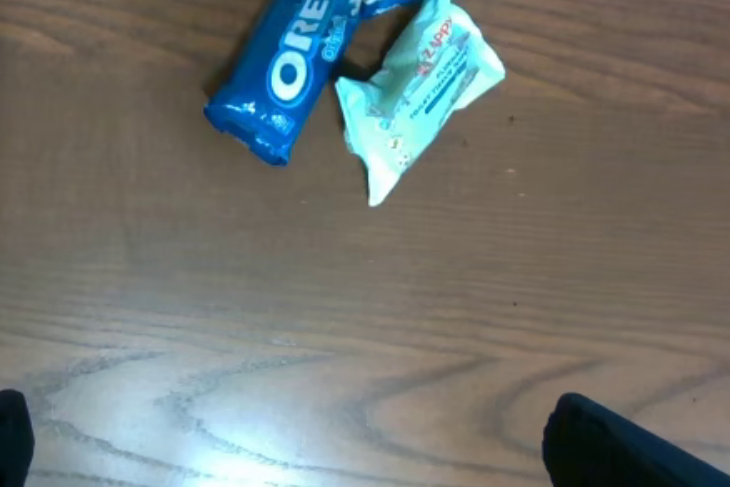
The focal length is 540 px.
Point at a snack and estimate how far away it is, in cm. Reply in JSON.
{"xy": [442, 65], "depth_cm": 32.0}
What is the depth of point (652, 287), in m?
0.389
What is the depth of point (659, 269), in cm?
39.0
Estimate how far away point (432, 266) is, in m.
0.366
